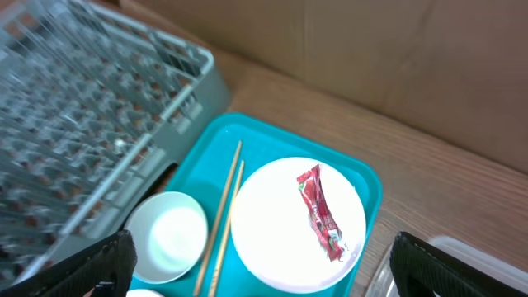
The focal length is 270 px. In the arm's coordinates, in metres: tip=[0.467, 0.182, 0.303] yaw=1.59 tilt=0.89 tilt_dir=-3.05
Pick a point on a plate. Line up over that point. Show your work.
Plate: pixel (281, 252)
Where the gripper would land: (283, 271)
Gap right in the picture ≈ -0.002 m
Gap up in the picture ≈ 0.025 m
Picture right, in the arm's axes = (cos(yaw), sin(yaw)) = (cos(1.59), sin(1.59)) = (-0.019, 1.000)
Picture up, in the arm's axes = (-sin(yaw), cos(yaw)) = (-1.000, -0.019)
Move = gap right × picture right + gap up × picture up = -0.002 × (-0.019, 1.000) + 0.025 × (-1.000, -0.019) = (-0.025, -0.002) m
Target = tip + move = (0.467, 0.182) + (-0.025, -0.002) = (0.442, 0.180) m
Distance to move = √((-0.025)² + (-0.002)²) = 0.025 m
Lined up before the move (within 0.02 m)? 0.025 ≥ 0.02, so no
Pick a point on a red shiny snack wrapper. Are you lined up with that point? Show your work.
Red shiny snack wrapper: pixel (325, 227)
Where the gripper would land: (283, 271)
Gap right in the picture ≈ 0.061 m
Gap up in the picture ≈ 0.057 m
Picture right, in the arm's axes = (cos(yaw), sin(yaw)) = (cos(1.59), sin(1.59)) = (-0.019, 1.000)
Picture up, in the arm's axes = (-sin(yaw), cos(yaw)) = (-1.000, -0.019)
Move = gap right × picture right + gap up × picture up = 0.061 × (-0.019, 1.000) + 0.057 × (-1.000, -0.019) = (-0.058, 0.060) m
Target = tip + move = (0.467, 0.182) + (-0.058, 0.060) = (0.409, 0.242) m
Distance to move = √((-0.058)² + 0.060²) = 0.083 m
Lined up (within 0.02 m)? 0.083 ≥ 0.02, so no
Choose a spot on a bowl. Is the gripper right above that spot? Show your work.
Bowl: pixel (166, 223)
Where the gripper would land: (283, 271)
Gap right in the picture ≈ -0.179 m
Gap up in the picture ≈ 0.066 m
Picture right, in the arm's axes = (cos(yaw), sin(yaw)) = (cos(1.59), sin(1.59)) = (-0.019, 1.000)
Picture up, in the arm's axes = (-sin(yaw), cos(yaw)) = (-1.000, -0.019)
Move = gap right × picture right + gap up × picture up = -0.179 × (-0.019, 1.000) + 0.066 × (-1.000, -0.019) = (-0.063, -0.180) m
Target = tip + move = (0.467, 0.182) + (-0.063, -0.180) = (0.404, 0.002) m
Distance to move = √((-0.063)² + (-0.180)²) = 0.191 m
Lined up (within 0.02 m)? 0.191 ≥ 0.02, so no
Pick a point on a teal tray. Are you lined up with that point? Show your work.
Teal tray: pixel (270, 143)
Where the gripper would land: (283, 271)
Gap right in the picture ≈ -0.016 m
Gap up in the picture ≈ 0.196 m
Picture right, in the arm's axes = (cos(yaw), sin(yaw)) = (cos(1.59), sin(1.59)) = (-0.019, 1.000)
Picture up, in the arm's axes = (-sin(yaw), cos(yaw)) = (-1.000, -0.019)
Move = gap right × picture right + gap up × picture up = -0.016 × (-0.019, 1.000) + 0.196 × (-1.000, -0.019) = (-0.196, -0.020) m
Target = tip + move = (0.467, 0.182) + (-0.196, -0.020) = (0.271, 0.162) m
Distance to move = √((-0.196)² + (-0.020)²) = 0.197 m
Lined up (within 0.02 m)? 0.197 ≥ 0.02, so no
